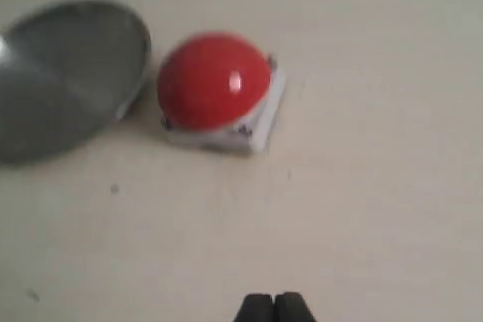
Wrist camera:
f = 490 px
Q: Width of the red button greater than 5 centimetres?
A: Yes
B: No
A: A
